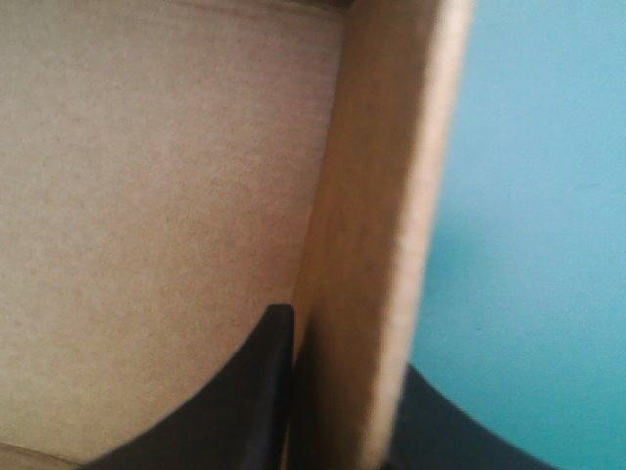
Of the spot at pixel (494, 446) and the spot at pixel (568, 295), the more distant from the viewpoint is the spot at pixel (568, 295).
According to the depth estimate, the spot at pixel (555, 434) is 16.8 cm from the camera.
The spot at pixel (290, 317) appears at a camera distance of 11.0 cm.
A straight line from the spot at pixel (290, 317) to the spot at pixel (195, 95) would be 8.2 cm long.
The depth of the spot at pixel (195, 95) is 15.4 cm.
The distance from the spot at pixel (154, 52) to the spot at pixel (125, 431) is 12.7 cm.
